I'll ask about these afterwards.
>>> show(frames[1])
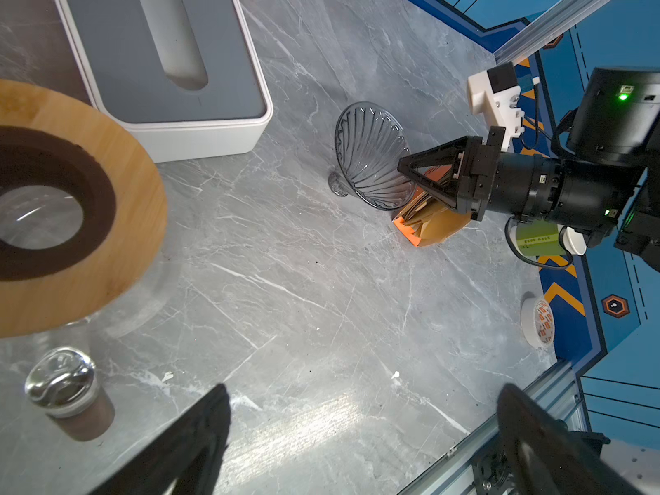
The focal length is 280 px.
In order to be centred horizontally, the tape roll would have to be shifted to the right.
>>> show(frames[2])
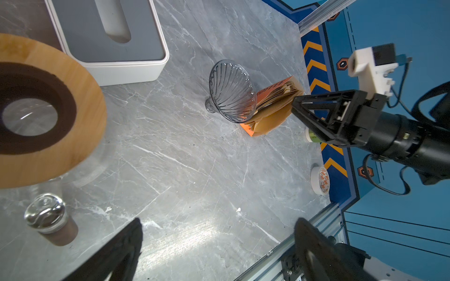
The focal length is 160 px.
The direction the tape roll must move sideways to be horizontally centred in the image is right.
